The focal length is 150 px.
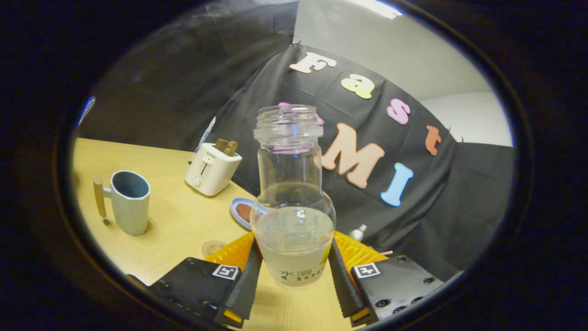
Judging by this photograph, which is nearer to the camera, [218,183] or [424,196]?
[218,183]

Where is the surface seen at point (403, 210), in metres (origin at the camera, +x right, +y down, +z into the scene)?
(0.710, 0.303, 0.799)

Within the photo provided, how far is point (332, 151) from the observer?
2.920 feet

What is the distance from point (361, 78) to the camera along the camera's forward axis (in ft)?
3.074

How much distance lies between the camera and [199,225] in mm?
318

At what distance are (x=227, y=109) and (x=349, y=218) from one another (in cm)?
126.4

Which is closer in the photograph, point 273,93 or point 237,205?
point 237,205

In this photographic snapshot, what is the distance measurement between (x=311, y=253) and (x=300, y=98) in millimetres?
1114

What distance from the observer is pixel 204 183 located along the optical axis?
0.472 meters

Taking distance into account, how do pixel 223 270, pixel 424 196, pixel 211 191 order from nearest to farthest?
pixel 223 270, pixel 211 191, pixel 424 196

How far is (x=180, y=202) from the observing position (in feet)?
1.149

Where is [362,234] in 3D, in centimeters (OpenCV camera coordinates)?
(24.0, 26.9, 47.7)

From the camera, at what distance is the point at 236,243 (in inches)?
4.23

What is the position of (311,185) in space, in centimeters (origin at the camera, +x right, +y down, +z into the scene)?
(0.9, 1.1, 9.6)

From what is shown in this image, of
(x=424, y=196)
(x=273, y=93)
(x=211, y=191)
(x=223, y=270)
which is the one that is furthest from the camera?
(x=273, y=93)

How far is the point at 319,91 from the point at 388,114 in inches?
21.91

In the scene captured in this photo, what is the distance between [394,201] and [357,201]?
0.274 m

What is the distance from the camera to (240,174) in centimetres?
92.3

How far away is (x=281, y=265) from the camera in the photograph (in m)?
0.096

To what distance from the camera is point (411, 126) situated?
0.861 m

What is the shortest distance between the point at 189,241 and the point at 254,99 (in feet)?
3.711

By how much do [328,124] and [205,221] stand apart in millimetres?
888

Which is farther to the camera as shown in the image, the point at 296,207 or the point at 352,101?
the point at 352,101
